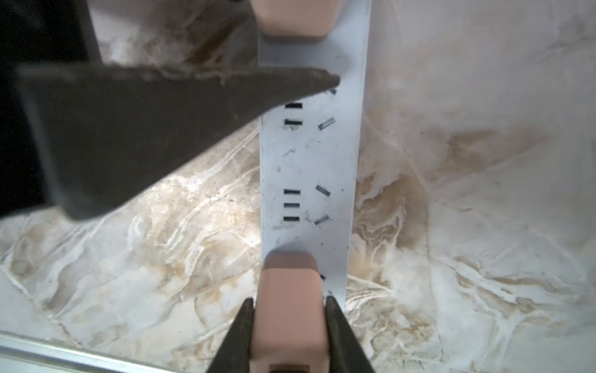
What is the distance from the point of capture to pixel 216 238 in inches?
5.62

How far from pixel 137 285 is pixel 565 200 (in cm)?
26.6

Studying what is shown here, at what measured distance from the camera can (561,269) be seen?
0.156 metres

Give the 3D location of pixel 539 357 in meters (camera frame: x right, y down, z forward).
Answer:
(0.170, 0.112, 0.176)

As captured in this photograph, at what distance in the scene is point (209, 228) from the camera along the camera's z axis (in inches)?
5.53

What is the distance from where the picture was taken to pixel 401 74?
12.0 cm

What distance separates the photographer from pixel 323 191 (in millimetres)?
102

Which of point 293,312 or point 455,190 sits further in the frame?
point 455,190

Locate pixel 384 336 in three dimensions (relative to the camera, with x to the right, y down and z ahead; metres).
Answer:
(0.059, 0.096, 0.167)

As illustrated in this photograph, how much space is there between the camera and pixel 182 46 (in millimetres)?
113

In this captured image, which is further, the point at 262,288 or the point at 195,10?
the point at 195,10

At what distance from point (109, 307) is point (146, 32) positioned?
6.37 inches

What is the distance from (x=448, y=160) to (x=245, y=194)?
0.382 feet

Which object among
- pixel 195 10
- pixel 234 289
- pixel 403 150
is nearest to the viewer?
pixel 195 10

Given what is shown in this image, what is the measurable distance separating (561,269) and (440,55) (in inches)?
5.88

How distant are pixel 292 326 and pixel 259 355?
0.012 metres

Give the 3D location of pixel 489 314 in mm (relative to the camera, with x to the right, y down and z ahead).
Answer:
(128, 79, 164)

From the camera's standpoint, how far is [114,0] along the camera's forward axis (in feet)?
0.349

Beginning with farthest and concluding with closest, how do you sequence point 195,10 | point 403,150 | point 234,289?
point 234,289, point 403,150, point 195,10

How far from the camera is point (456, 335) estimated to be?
0.168m

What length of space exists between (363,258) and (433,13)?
0.421ft

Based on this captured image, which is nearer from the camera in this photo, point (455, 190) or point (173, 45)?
point (173, 45)

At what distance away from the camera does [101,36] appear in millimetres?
110
